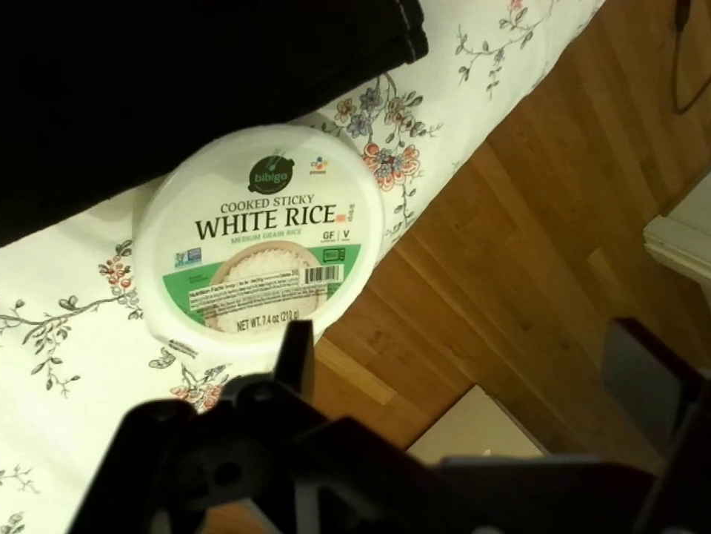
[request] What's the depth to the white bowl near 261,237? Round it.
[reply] 29 centimeters.
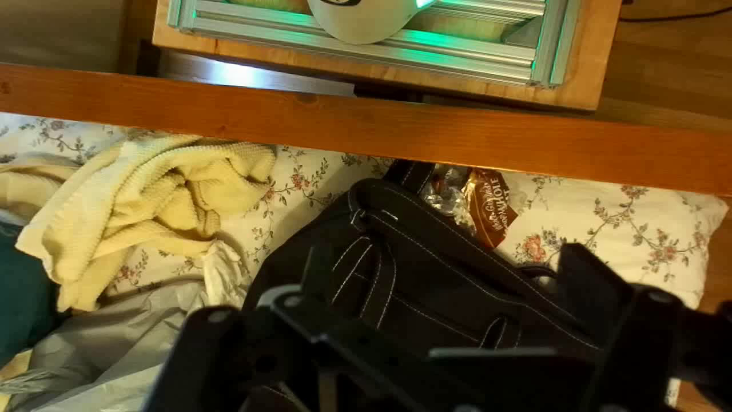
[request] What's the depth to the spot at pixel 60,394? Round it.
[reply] 55 centimeters.
